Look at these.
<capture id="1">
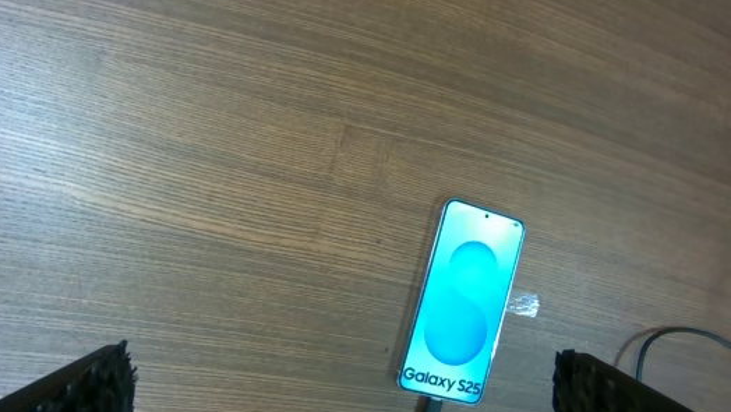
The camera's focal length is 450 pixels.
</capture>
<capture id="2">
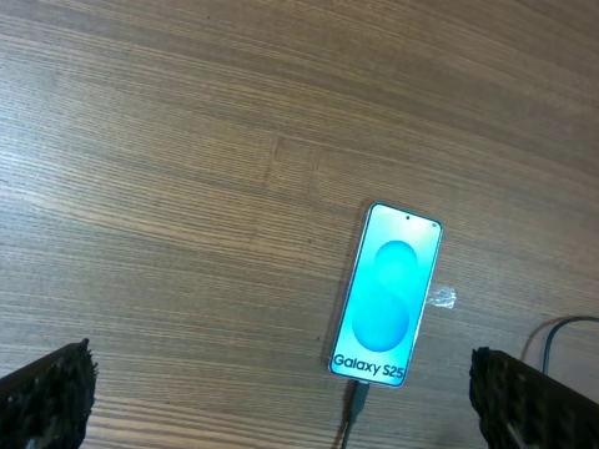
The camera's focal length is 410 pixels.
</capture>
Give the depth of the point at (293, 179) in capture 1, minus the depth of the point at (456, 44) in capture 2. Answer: -51 millimeters.
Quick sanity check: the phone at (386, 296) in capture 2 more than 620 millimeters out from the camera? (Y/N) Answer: N.
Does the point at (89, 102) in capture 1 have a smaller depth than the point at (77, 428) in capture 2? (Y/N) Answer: N.
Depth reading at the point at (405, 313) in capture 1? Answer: Around 339 millimeters.
